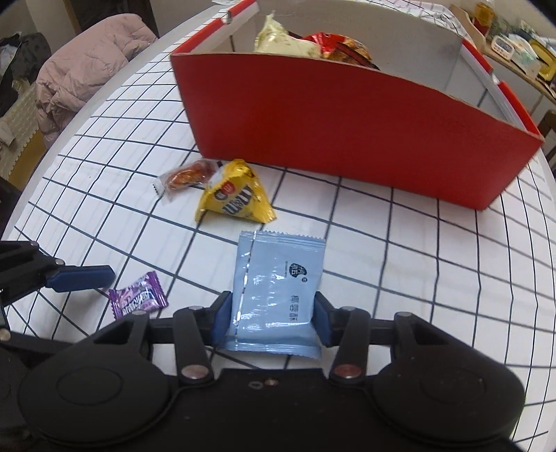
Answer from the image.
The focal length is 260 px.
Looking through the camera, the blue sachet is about 5.5 inches away.
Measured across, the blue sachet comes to 1.8 inches.
